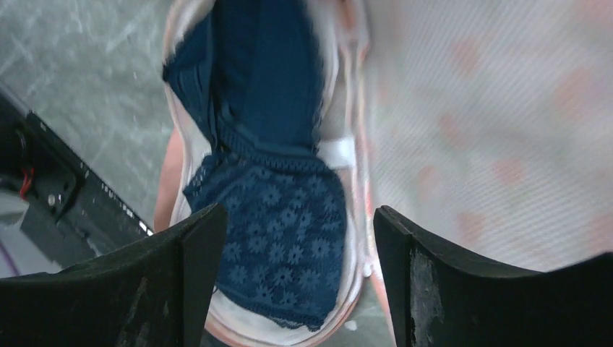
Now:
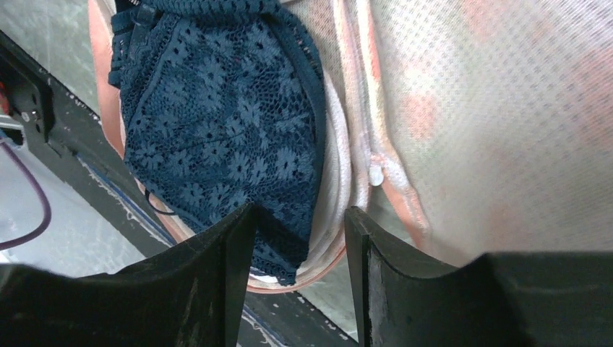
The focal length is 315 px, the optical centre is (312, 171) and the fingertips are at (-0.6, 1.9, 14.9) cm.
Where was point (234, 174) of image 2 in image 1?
[273, 258]
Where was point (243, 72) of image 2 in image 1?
[296, 196]
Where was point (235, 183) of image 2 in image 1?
[272, 265]
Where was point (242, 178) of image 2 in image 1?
[278, 261]
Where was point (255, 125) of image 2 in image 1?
[295, 226]
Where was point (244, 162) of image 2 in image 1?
[281, 250]
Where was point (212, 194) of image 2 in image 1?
[255, 274]
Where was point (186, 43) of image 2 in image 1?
[257, 177]
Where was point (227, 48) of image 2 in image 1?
[289, 184]
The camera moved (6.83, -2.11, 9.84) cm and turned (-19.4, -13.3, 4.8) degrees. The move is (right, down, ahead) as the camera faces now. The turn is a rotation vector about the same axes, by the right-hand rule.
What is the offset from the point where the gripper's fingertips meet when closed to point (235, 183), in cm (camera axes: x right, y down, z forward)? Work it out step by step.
Match in image 1: (272, 265)
Lens distortion: small
Without the rotation = (272, 265) rotated by (19.4, 13.3, -4.8) degrees = (349, 155)
Shift in x = 349 - 235 = 114 px
Pixels from centre = 349 - 312 = 37 px
Depth = (focal length * move right - pixels from centre * move ahead) / shift = (315 * 6.83 - 37 * 9.84) / 114 = (2151.45 - 364.08) / 114 = 1787.37 / 114 = 15.7 cm
Right of the camera = (x - centre x) * depth / focal length = (235 - 312) * 15.7 / 315 = -3.8 cm
Down from the camera = (y - centre y) * depth / focal length = (183 - 171) * 15.7 / 315 = 0.6 cm
From the fingertips = (right, down, depth) - fingertips = (-3.8, 0.6, 15.7) - (-0.6, 1.9, 14.9) = (-3.2, -1.3, 0.8) cm
Would the fingertips close on that exact spot? maybe
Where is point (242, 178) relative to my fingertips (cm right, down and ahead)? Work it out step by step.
Match in image 1: (278, 261)
Lens distortion: small
Without the rotation = (278, 261) rotated by (19.4, 13.3, -4.8) degrees = (355, 151)
Shift in x = 355 - 242 = 113 px
Pixels from centre = 355 - 312 = 43 px
Depth = (focal length * move right - pixels from centre * move ahead) / shift = (315 * 6.83 - 43 * 9.84) / 113 = (2151.45 - 423.12) / 113 = 1728.33 / 113 = 15.3 cm
Right of the camera = (x - centre x) * depth / focal length = (242 - 312) * 15.3 / 315 = -3.4 cm
Down from the camera = (y - centre y) * depth / focal length = (178 - 171) * 15.3 / 315 = 0.3 cm
From the fingertips = (right, down, depth) - fingertips = (-3.4, 0.3, 15.3) - (-0.6, 1.9, 14.9) = (-2.8, -1.6, 0.4) cm
Would the fingertips close on that exact spot? maybe
